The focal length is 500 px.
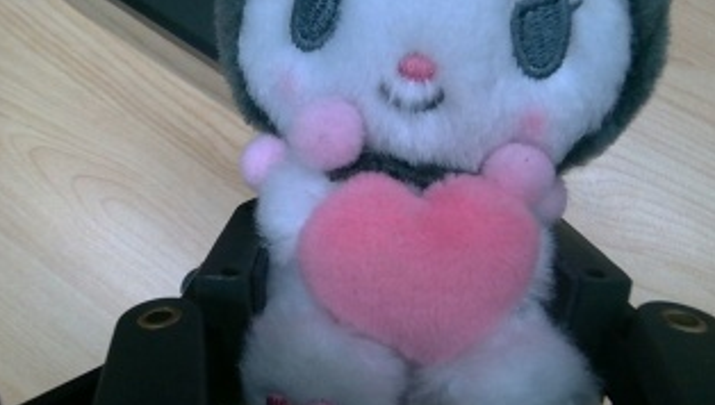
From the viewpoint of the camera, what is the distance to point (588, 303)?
7.6cm

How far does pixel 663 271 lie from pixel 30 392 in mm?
327

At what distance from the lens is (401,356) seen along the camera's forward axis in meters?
0.074

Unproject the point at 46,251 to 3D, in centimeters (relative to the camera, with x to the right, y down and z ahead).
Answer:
(-16.6, 2.6, 26.0)

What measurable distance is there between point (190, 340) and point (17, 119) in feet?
0.886

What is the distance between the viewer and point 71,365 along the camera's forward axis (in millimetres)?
252

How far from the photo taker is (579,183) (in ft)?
0.819

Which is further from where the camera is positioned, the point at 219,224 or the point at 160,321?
the point at 219,224

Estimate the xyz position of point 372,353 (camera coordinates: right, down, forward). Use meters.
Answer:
(0.002, 0.023, 0.074)

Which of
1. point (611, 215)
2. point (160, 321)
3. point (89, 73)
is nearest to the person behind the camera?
point (160, 321)

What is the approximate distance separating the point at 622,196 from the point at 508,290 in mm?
208

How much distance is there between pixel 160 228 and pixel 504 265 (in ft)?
0.736

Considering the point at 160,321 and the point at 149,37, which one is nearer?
the point at 160,321

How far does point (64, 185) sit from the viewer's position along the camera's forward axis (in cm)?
26.3

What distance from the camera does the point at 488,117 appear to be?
75 millimetres

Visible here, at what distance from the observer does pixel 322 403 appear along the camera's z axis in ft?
0.239

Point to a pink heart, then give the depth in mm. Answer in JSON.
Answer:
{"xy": [420, 260], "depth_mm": 71}

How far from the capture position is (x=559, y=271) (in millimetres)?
80
